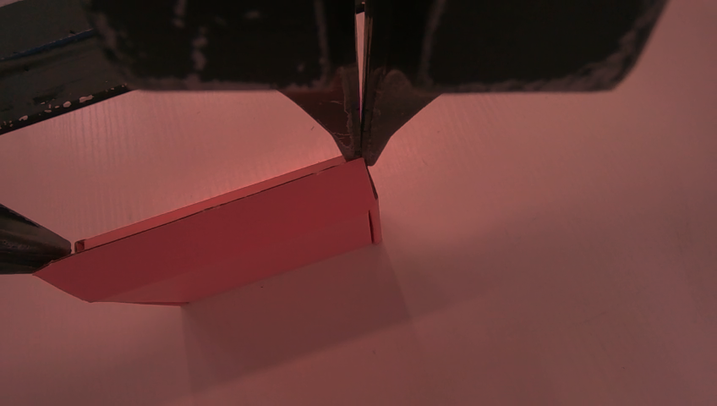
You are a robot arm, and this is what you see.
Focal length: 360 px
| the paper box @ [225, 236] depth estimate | 139 millimetres |
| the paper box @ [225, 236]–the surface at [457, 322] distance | 137 millimetres |
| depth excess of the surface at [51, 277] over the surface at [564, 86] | 99 millimetres |
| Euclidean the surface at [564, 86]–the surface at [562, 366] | 208 millimetres |
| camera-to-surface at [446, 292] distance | 210 millimetres |
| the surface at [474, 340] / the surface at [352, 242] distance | 87 millimetres |
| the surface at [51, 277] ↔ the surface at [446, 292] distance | 183 millimetres |
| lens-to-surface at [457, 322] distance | 204 millimetres |
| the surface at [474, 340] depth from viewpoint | 201 millimetres |
